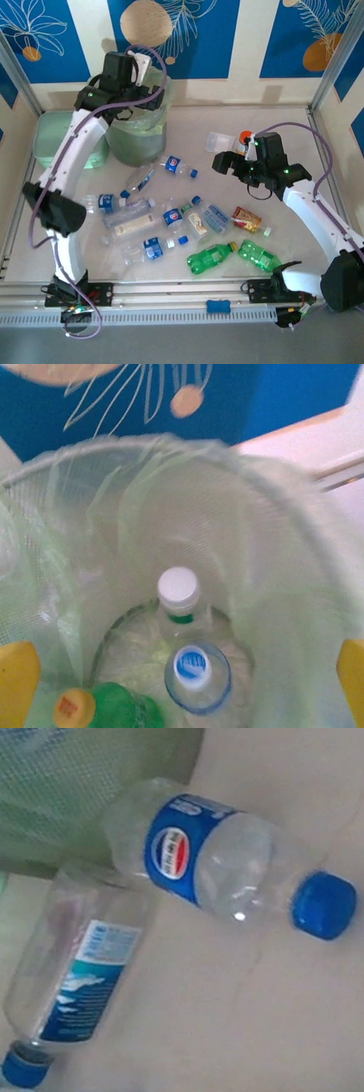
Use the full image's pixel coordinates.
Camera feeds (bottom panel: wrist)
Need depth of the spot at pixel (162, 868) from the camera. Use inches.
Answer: That's 12.6 in.
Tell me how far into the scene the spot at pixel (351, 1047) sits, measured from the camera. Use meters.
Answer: The camera is 0.281 m from the spot at pixel (351, 1047).
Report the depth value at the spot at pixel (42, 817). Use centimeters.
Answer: The camera is 34.6 cm from the spot at pixel (42, 817).
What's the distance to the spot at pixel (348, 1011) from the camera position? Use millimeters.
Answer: I'd estimate 286 mm.
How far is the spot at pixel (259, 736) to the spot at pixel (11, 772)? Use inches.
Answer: It's about 5.6 in.
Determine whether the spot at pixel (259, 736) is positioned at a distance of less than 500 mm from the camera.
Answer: yep
